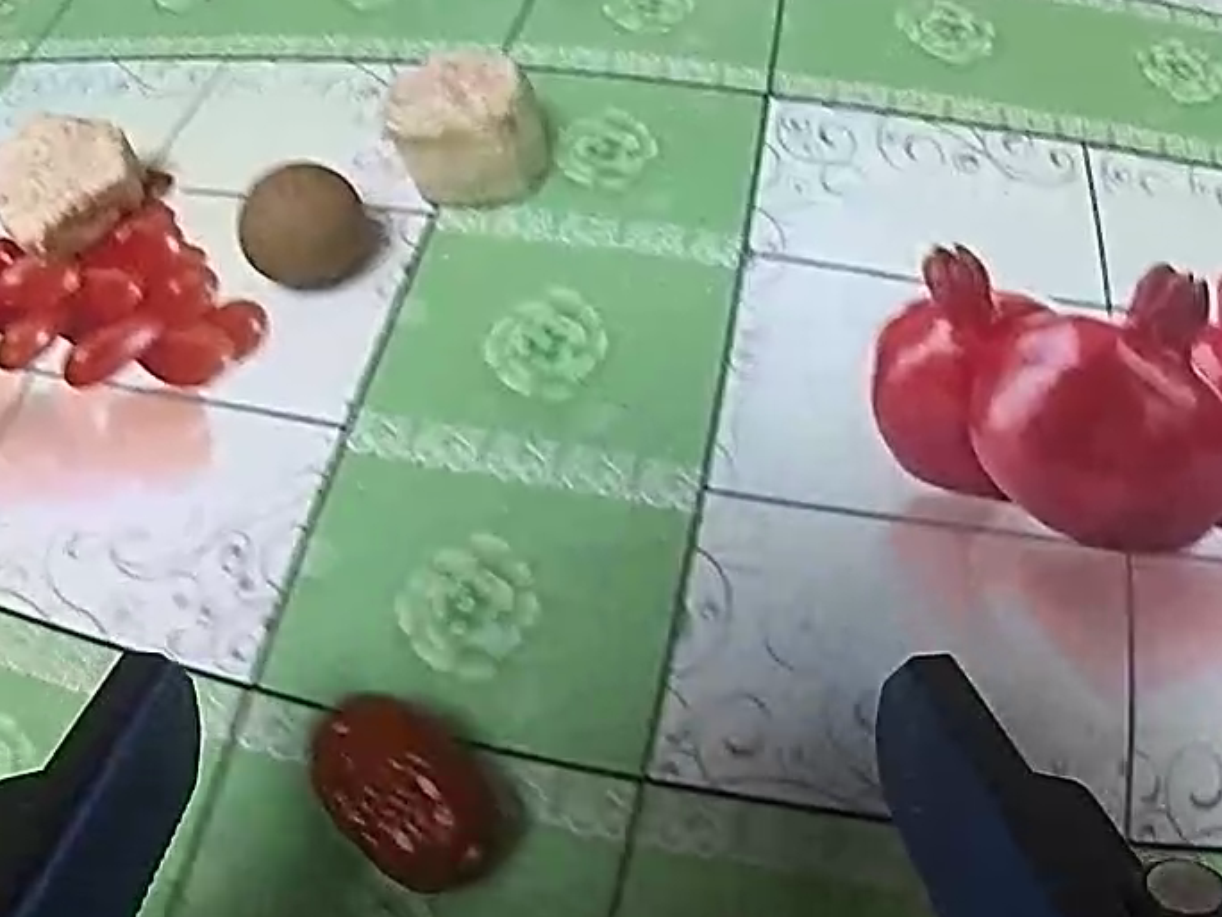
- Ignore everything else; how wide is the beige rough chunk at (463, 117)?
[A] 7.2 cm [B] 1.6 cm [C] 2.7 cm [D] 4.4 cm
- C
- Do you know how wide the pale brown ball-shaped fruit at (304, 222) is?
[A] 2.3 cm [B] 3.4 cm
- A
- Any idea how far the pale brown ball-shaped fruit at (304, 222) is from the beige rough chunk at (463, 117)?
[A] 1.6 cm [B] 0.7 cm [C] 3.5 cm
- C
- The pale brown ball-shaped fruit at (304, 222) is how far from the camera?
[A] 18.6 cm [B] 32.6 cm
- A
